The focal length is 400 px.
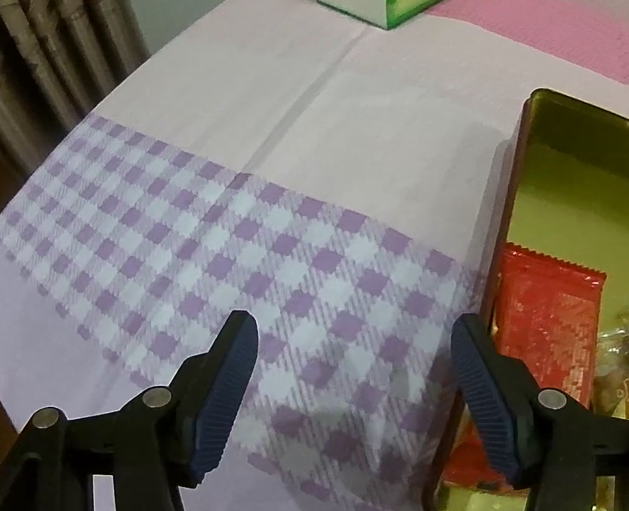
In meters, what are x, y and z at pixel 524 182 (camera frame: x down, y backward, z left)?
(-0.043, -0.221, -0.129)

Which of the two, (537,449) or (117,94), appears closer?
(537,449)

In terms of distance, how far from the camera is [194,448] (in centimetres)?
7.0

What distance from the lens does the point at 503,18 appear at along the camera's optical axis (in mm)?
319

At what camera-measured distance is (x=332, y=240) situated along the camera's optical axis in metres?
0.213

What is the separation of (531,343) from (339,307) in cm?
9.2

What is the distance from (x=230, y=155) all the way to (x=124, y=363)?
14.4cm

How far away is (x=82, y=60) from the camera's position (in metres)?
0.728

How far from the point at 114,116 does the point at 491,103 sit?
0.299m

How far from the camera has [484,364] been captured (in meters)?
0.087

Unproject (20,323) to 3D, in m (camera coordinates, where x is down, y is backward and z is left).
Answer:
(0.049, -0.209, 0.192)

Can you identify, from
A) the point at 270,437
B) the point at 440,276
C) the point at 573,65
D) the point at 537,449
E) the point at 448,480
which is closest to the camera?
the point at 537,449

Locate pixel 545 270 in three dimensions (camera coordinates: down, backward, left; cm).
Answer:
(0.9, -16.4, -10.6)

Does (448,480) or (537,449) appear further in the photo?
(448,480)

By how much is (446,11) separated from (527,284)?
305mm

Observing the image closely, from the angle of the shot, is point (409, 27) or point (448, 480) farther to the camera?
point (409, 27)

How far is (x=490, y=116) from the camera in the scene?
9.95 inches

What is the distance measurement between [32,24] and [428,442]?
91.6cm

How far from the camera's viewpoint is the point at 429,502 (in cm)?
11.3

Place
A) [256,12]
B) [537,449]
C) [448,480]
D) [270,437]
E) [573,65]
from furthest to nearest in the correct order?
1. [256,12]
2. [573,65]
3. [270,437]
4. [448,480]
5. [537,449]

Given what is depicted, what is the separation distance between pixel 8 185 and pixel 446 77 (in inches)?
38.08

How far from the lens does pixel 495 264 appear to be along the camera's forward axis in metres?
0.151

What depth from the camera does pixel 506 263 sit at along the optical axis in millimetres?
168
